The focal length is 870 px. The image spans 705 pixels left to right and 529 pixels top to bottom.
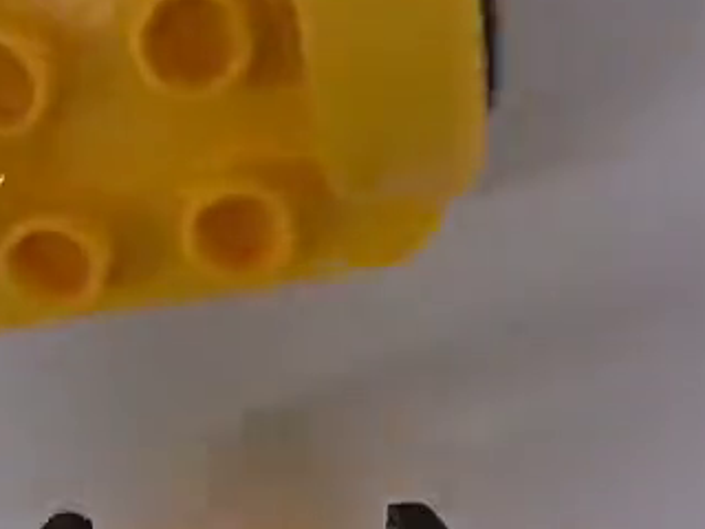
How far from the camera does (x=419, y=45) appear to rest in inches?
2.24

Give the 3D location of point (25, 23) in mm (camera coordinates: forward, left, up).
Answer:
(63, 25, 18)

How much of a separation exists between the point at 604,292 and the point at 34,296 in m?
0.065

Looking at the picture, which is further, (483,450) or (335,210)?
(483,450)

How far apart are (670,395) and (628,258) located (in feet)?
0.069

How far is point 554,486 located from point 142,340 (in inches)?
2.27

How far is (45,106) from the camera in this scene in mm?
65

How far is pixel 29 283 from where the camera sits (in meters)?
0.072

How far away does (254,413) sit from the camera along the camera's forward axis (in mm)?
110

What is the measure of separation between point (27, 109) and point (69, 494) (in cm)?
6.7

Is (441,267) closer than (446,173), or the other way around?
(446,173)

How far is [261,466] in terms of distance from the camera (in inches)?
4.50

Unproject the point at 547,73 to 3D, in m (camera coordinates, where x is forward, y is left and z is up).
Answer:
(0.092, -0.020, 0.020)

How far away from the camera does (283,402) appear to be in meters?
0.110

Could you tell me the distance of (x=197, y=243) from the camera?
0.071m

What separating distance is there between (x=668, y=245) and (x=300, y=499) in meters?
0.056

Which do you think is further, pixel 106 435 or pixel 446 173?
pixel 106 435

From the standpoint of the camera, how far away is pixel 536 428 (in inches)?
4.49

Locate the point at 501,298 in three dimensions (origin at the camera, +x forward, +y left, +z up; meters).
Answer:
(0.105, -0.017, -0.004)

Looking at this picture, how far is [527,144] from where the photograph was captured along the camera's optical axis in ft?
0.313
